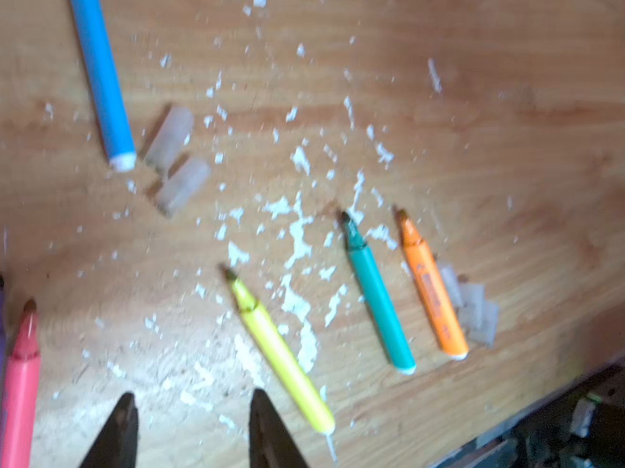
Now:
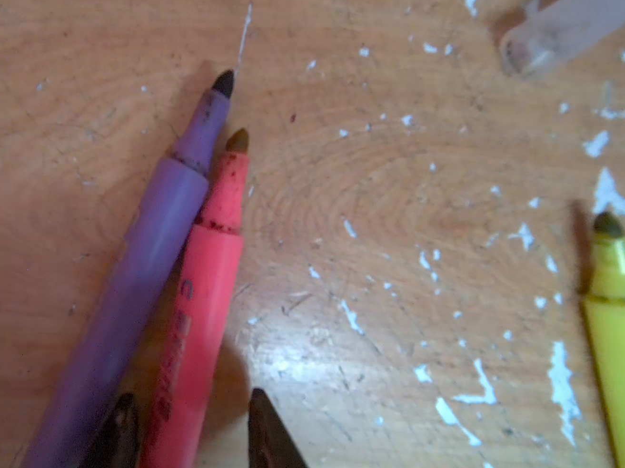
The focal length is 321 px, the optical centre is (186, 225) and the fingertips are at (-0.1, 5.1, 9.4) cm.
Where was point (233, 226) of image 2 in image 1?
[30, 352]
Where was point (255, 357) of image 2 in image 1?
[64, 415]
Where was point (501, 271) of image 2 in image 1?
[193, 313]
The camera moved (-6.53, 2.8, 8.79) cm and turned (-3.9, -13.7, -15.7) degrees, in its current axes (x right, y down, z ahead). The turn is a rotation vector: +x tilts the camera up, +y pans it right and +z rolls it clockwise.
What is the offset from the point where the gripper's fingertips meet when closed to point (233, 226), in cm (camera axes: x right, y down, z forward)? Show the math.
In image 1: (30, 352)
Lens distortion: small
Without the rotation = (30, 352) rotated by (3.9, 13.7, 15.7) degrees = (96, 286)
Disparity in x = 96 - 233 = -137 px
Pixels from centre = 96 - 186 = -90 px
Depth = (focal length * move right - pixels from centre * move ahead) / disparity = (321 * (-6.53) - (-90) * 8.79) / (-137) = (-2096.13 - (-791.1)) / (-137) = -1305.03 / (-137) = 9.5 cm
Right of the camera = (x - centre x) * depth / focal length = (233 - 186) * 9.5 / 321 = 1.4 cm
Down from the camera = (y - centre y) * depth / focal length = (226 - 225) * 9.5 / 321 = 0.0 cm
Offset = (right, down, depth) - fingertips = (1.4, 0.0, 9.5) - (-0.1, 5.1, 9.4) = (1.5, -5.1, 0.1) cm
Would the fingertips close on that exact spot? no
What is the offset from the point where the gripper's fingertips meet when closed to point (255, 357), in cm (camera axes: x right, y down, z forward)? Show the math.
In image 1: (64, 415)
Lens distortion: small
Without the rotation = (64, 415) rotated by (3.9, 13.7, 15.7) degrees = (109, 349)
Disparity in x = 109 - 255 = -146 px
Pixels from centre = 109 - 186 = -77 px
Depth = (focal length * move right - pixels from centre * move ahead) / disparity = (321 * (-6.53) - (-77) * 8.79) / (-146) = (-2096.13 - (-676.83)) / (-146) = -1419.3 / (-146) = 9.7 cm
Right of the camera ≈ 2.1 cm
Down from the camera ≈ 3.8 cm
Offset = (right, down, depth) - fingertips = (2.1, 3.8, 9.7) - (-0.1, 5.1, 9.4) = (2.2, -1.3, 0.3) cm
Would the fingertips close on that exact spot? maybe
